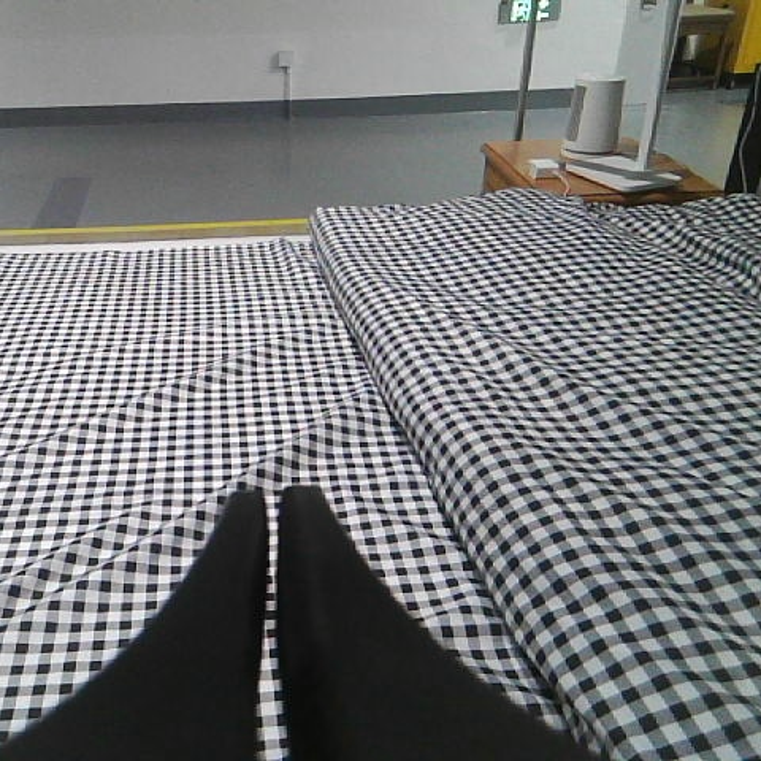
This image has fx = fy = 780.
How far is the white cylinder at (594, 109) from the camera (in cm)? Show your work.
Actual span ≈ 17.6 cm
Opposite edges: (589, 152), (598, 77)
Apparent span = √((598 − 589)² + (152 − 77)²) = 76 px
Depth = focal length × actual span ÷ apparent span = 780 × 17.6 ÷ 76 = 180.6 cm
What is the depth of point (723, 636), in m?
0.542
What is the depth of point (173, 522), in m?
0.781
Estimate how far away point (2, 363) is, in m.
1.095
